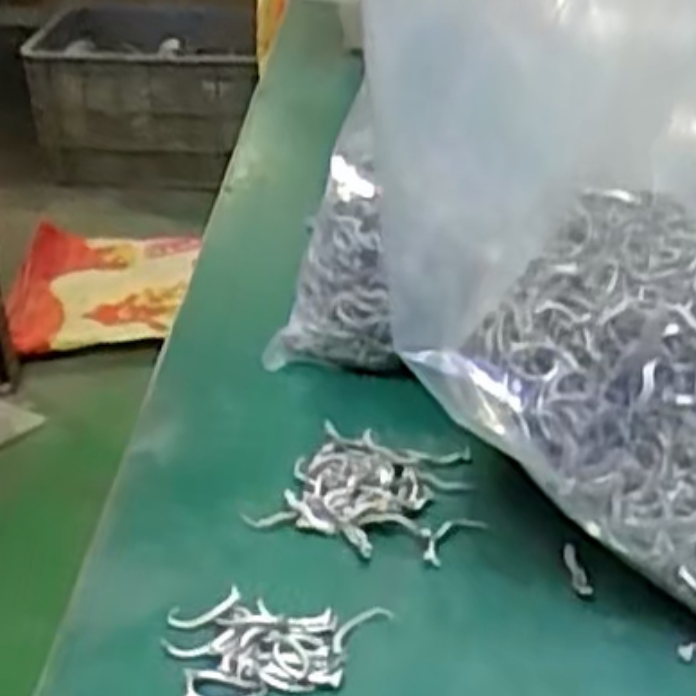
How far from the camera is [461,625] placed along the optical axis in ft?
1.58

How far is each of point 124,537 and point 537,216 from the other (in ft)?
0.78

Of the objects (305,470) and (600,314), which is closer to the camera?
(600,314)

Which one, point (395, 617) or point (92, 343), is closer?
point (395, 617)

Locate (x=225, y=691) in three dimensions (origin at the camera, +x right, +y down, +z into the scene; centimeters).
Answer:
(-4.7, 13.0, 44.6)

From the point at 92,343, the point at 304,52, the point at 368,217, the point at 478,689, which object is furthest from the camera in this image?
the point at 92,343

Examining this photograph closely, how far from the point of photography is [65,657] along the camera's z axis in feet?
1.51

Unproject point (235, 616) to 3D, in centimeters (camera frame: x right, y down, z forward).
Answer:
(-4.5, 10.8, 47.2)

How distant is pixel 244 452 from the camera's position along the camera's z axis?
1.884 feet

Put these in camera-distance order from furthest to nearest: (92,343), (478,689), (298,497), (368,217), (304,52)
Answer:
(92,343), (304,52), (368,217), (298,497), (478,689)

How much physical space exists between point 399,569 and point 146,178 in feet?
7.01

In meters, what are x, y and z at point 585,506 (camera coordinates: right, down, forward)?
(0.095, 0.064, 0.468)

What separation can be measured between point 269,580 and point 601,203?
0.732ft

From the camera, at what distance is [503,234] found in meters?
0.56

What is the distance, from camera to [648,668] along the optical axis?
0.46m

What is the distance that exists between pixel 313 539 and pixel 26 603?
1.16 m

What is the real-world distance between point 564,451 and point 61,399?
1.53 meters

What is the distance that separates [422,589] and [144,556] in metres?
0.12

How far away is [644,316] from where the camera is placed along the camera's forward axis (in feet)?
1.54

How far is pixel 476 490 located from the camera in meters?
0.55

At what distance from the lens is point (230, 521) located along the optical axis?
533mm

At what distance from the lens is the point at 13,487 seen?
5.879 feet

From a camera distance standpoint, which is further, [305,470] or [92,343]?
[92,343]
